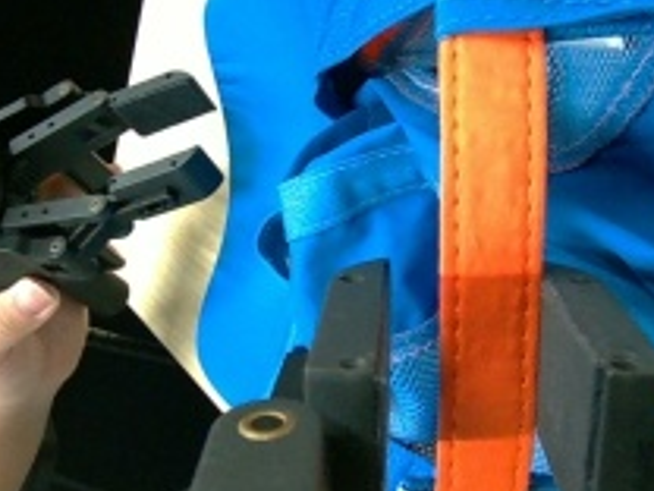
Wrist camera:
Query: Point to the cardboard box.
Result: no cardboard box visible
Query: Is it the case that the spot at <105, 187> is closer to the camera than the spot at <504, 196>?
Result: no
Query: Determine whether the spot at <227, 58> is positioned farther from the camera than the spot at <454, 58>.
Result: yes
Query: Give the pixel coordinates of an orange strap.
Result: <488, 212>
